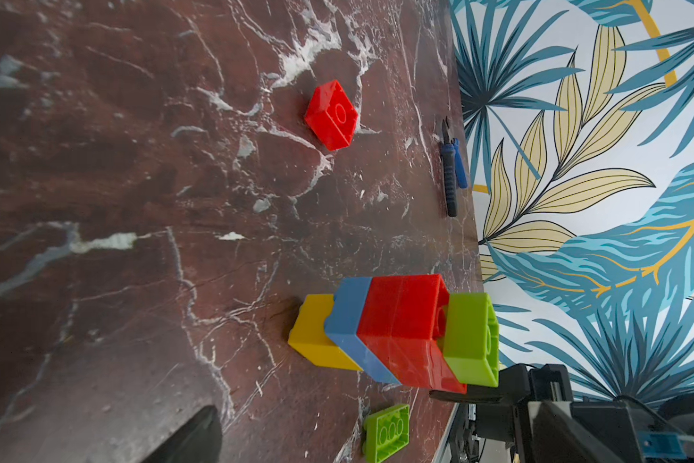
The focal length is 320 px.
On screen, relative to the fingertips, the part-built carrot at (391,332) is higher.
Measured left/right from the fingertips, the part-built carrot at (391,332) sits 6 mm right.
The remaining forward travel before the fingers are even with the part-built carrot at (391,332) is 51 mm.
